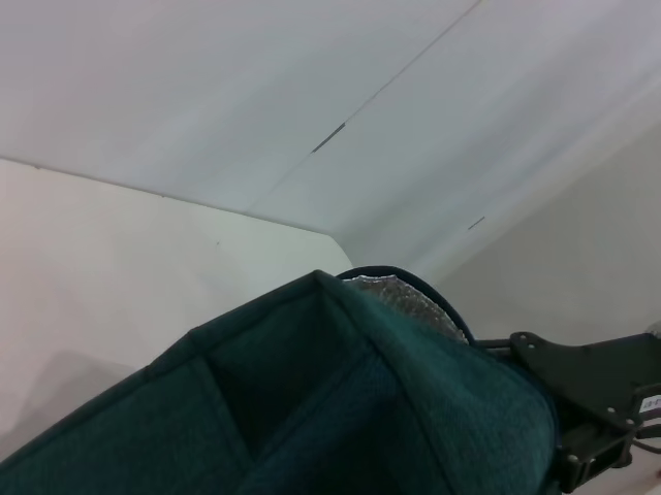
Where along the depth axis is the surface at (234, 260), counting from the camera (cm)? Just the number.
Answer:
60
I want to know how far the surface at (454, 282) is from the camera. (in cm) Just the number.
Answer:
168
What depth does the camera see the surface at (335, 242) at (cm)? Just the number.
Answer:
89
